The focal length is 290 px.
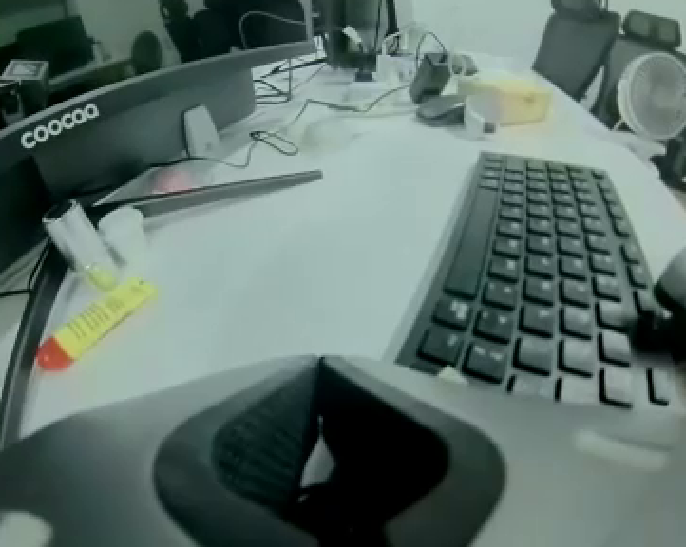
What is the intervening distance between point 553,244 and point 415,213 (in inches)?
3.89

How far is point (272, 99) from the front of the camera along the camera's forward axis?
0.465 meters

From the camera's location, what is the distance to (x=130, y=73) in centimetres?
11.1

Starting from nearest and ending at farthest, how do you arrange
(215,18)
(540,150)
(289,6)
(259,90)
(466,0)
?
(215,18), (289,6), (540,150), (259,90), (466,0)

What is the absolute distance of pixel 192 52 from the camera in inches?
5.64

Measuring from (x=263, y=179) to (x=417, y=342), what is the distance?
18.5 cm

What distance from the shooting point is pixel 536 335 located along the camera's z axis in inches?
4.67

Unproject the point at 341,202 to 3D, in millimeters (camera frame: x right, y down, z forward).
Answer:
(-1, -57, 226)

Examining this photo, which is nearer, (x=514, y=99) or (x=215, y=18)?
(x=215, y=18)

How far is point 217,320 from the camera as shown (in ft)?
0.494

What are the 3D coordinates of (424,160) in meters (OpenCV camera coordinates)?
(0.087, -0.114, 0.277)

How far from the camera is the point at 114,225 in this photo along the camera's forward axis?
160 millimetres

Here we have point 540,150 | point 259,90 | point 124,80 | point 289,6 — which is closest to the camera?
point 124,80

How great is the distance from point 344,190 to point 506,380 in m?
0.186

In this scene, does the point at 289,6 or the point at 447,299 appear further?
the point at 289,6

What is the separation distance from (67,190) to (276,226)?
0.186 metres

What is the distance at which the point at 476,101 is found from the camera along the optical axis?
31.6 centimetres

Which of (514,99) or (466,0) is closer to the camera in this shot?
(514,99)

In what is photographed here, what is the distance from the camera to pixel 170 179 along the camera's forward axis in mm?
223

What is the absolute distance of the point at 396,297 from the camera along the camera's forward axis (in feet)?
0.536

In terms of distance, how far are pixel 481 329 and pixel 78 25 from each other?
0.781 feet

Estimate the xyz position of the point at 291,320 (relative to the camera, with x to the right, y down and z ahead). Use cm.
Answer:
(-2.7, 2.5, 15.2)

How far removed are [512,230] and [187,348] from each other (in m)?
0.198
